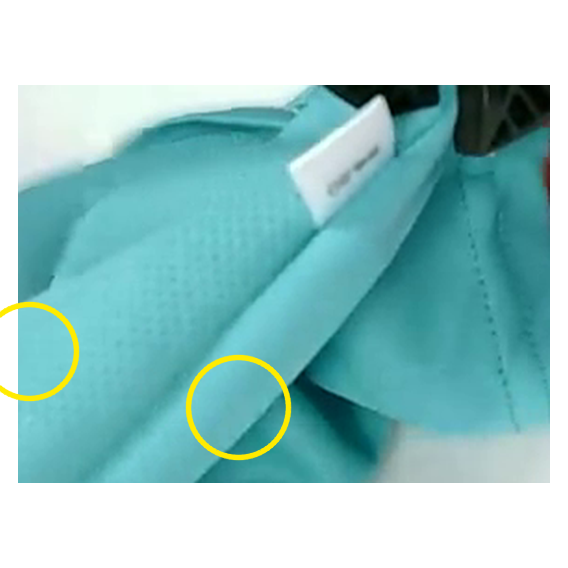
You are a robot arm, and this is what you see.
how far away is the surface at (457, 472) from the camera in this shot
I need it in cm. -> ~17 cm.
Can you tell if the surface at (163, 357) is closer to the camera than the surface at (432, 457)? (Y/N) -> Y.
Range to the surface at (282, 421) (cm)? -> ~16 cm.
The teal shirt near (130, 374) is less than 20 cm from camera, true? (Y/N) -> Y.
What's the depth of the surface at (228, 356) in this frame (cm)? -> ~12 cm.
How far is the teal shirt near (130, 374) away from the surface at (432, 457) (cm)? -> ~8 cm.
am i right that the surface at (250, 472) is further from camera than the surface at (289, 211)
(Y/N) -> Y.
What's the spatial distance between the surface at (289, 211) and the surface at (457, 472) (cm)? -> ~8 cm.
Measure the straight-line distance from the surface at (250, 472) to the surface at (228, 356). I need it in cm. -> ~5 cm.
